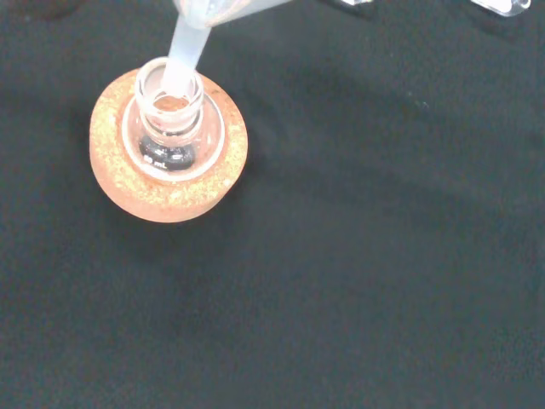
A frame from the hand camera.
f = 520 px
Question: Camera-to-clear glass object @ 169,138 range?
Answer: 24.5 cm.

